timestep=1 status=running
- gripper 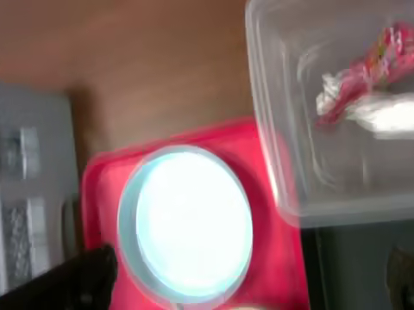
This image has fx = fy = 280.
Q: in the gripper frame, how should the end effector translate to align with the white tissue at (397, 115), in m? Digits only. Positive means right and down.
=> +0.126, -0.002
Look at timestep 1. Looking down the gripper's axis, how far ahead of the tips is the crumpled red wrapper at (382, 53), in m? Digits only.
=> 0.207
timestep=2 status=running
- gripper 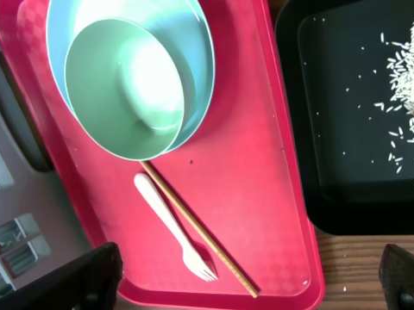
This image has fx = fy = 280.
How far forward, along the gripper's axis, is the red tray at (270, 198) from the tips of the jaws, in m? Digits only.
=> 0.167
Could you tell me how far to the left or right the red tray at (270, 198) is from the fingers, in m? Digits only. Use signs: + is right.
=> +0.020
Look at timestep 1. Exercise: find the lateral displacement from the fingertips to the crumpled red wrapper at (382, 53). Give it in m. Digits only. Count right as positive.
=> +0.123
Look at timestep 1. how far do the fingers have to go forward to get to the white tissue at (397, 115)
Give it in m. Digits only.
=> 0.162
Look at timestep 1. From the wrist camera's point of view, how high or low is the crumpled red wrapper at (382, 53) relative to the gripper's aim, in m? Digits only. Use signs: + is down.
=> -0.049
